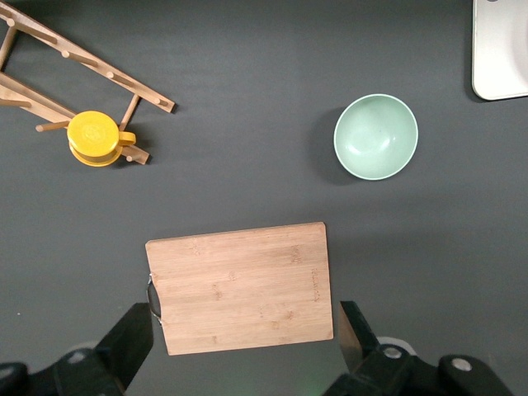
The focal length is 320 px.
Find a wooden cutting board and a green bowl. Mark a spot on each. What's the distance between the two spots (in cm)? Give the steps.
Wooden cutting board: pixel (250, 288), depth ≈ 60.2 cm
Green bowl: pixel (376, 129), depth ≈ 54.5 cm
Offset across the image ≈ 36.0 cm
Depth offset = 60.2 - 54.5 = 5.7 cm
Total distance = √(offset across the image² + depth offset²) = √(36.0² + 5.7²) = 36.4 cm
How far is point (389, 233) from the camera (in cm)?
59.5
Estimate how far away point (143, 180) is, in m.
0.572
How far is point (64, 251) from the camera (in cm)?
59.9
